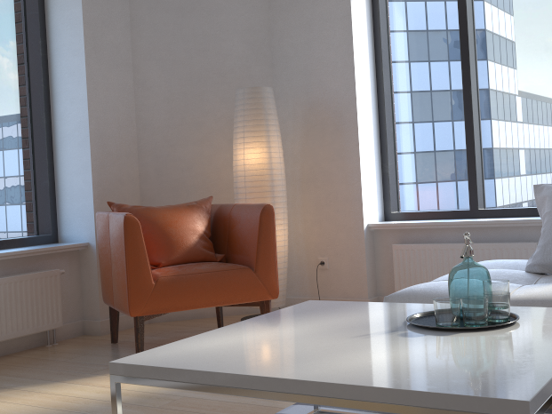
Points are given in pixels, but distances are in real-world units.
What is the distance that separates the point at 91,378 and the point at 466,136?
290 cm

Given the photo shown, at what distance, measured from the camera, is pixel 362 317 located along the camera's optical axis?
2.56 m

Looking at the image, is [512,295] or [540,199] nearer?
[512,295]

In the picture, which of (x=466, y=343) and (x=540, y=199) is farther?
(x=540, y=199)

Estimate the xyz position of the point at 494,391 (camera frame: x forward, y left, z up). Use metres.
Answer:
(1.60, -0.44, -0.37)

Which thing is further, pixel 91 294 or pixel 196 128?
pixel 196 128

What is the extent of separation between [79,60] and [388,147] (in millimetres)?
2201

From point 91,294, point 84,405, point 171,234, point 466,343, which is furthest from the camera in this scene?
point 91,294

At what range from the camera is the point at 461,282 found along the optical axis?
7.88 feet

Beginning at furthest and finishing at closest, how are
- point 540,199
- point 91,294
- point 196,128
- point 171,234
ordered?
point 196,128, point 91,294, point 171,234, point 540,199

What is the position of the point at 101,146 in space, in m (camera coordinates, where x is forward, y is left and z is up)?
(5.13, 1.14, 0.40)

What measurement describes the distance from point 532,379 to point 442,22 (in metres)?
4.16

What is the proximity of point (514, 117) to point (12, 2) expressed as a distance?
3.39 meters

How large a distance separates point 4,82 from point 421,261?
9.67 ft

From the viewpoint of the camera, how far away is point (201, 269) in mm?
4291

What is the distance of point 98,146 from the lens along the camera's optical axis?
5.10 m

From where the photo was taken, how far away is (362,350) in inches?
81.1

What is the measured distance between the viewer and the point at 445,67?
5447mm

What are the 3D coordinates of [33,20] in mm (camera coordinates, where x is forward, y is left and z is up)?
(5182, 1611, 1236)

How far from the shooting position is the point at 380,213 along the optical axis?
5550 mm

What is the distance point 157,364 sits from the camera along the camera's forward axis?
79.8 inches

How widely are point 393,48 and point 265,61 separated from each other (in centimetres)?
92

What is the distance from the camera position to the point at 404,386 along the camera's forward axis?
66.1 inches
